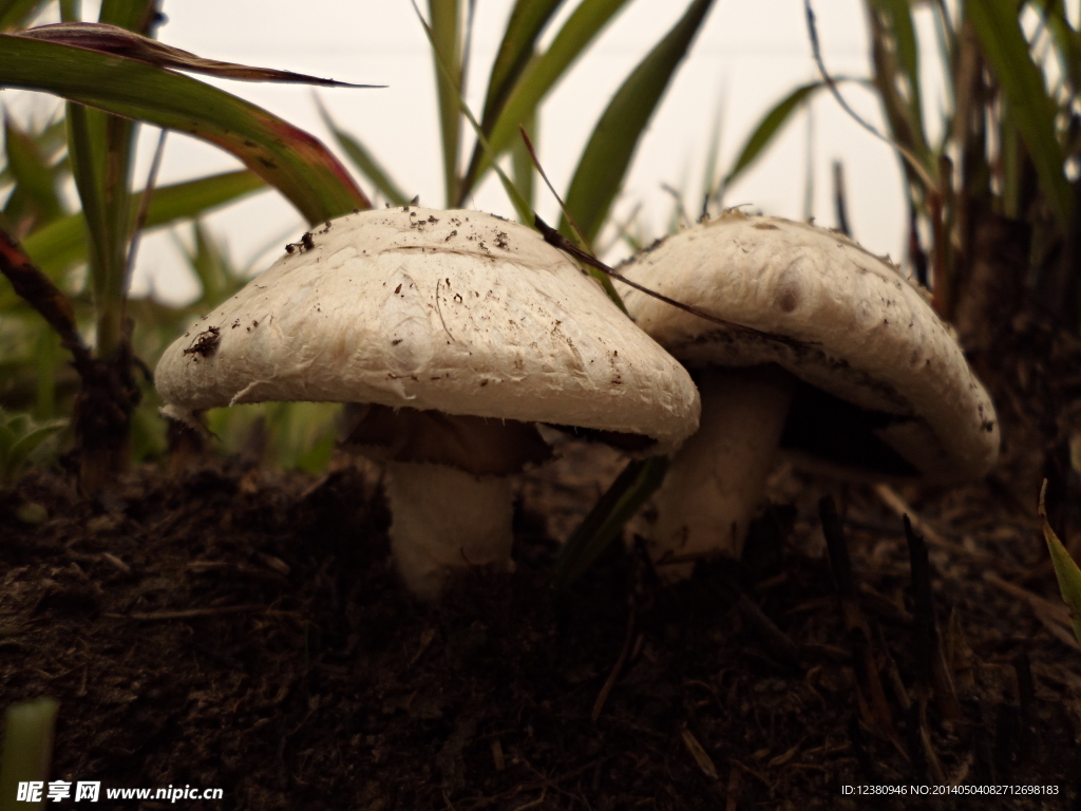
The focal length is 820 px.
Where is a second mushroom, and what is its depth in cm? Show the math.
Location: (799, 373)
Opposite edges: (630, 312), (993, 415)
Size in the image = √((993 - 630)² + (415 - 312)²) = 377 px
True size ≈ 7.0 cm
Distance = focal length × true size / size in the image = 820 × 7.0 / 377 = 15.2 cm
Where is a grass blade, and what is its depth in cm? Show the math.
Location: (165, 52)
Opposite edges: (25, 33), (375, 85)
Size in the image = √((375 - 25)² + (85 - 33)²) = 354 px
True size ≈ 5.4 cm
Distance = focal length × true size / size in the image = 820 × 5.4 / 354 = 12.5 cm
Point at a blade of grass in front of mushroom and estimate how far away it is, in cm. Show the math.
Location: (609, 516)
Opposite edges: (554, 581), (660, 456)
Size in the image = √((660 - 554)² + (581 - 456)²) = 164 px
True size ≈ 3.1 cm
Distance = focal length × true size / size in the image = 820 × 3.1 / 164 = 15.5 cm
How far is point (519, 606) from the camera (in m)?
0.149
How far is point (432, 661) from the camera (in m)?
0.143
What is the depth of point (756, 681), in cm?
14.7
